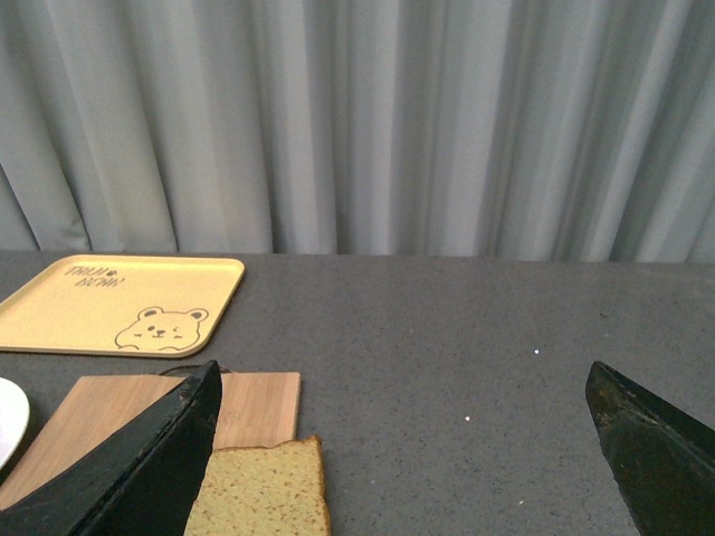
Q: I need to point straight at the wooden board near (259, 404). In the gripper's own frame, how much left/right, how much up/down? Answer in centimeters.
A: It's 10.8 centimeters to the left and 26.9 centimeters down in the gripper's frame.
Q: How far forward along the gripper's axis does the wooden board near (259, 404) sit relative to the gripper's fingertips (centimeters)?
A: The wooden board near (259, 404) is 24.5 centimeters ahead.
